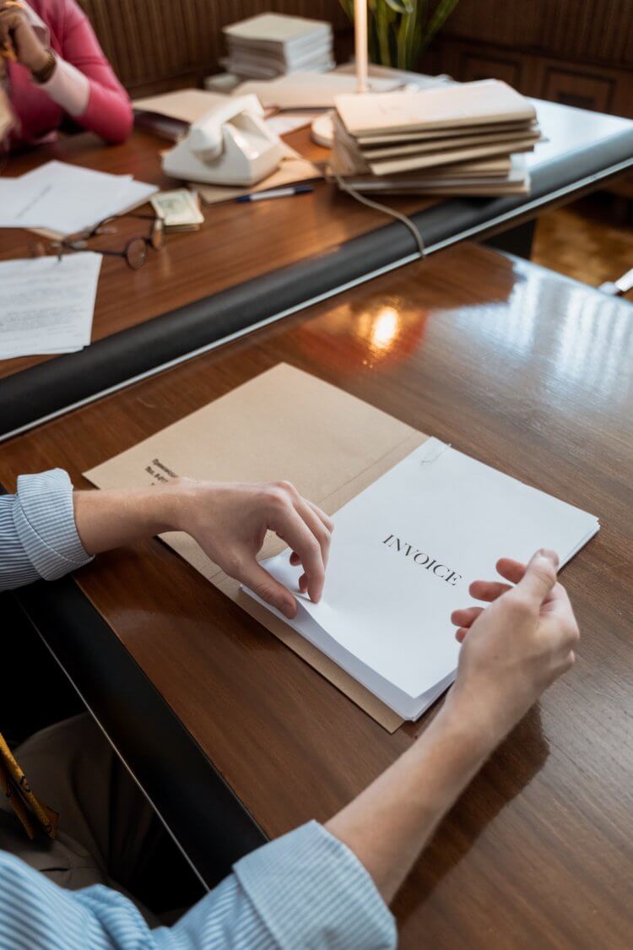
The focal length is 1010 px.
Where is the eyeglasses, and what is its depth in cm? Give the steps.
Position in the image: (128, 250)
Edge pixels: (51, 245), (163, 238)
Size in pixels = sqrt((163 - 51)^2 + (245 - 238)^2) = 112 px
Physical size ≈ 16.3 cm
Depth = focal length * physical size / size in pixels = 1010 * 16.3 / 112 = 147.0 cm
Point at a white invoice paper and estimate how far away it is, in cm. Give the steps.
Position in the image: (422, 567)
Edge pixels: (328, 655), (519, 481)
Size in pixels = sqrt((519 - 328)^2 + (655 - 481)^2) = 258 px
Physical size ≈ 24.6 cm
Depth = focal length * physical size / size in pixels = 1010 * 24.6 / 258 = 96.3 cm
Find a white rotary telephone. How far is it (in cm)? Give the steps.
Position in the image: (227, 146)
Edge pixels: (162, 167), (273, 132)
Size in pixels = sqrt((273 - 162)^2 + (167 - 132)^2) = 116 px
Physical size ≈ 18.5 cm
Depth = focal length * physical size / size in pixels = 1010 * 18.5 / 116 = 161.1 cm
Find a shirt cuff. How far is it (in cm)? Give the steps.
Position in the image: (48, 523)
Edge pixels: (38, 475), (60, 577)
Size in pixels = sqrt((60 - 38)^2 + (577 - 475)^2) = 104 px
Physical size ≈ 10.2 cm
Depth = focal length * physical size / size in pixels = 1010 * 10.2 / 104 = 99.1 cm
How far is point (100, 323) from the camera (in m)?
1.280
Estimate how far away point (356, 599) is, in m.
0.931
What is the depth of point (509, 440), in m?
1.091
